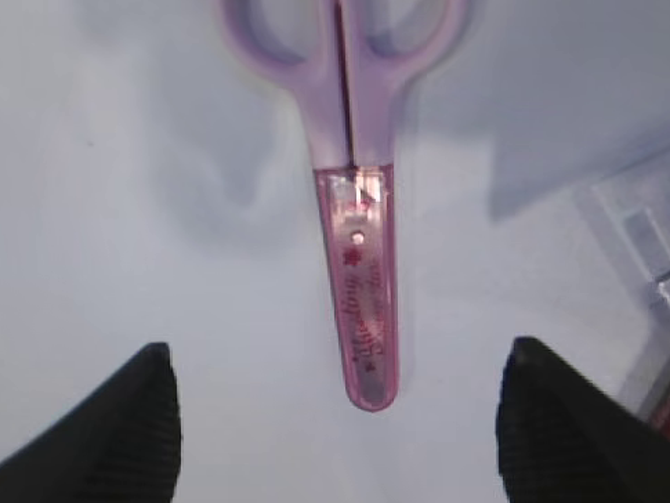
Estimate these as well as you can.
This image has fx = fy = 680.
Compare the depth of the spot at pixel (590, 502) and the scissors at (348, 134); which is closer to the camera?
spot at pixel (590, 502)
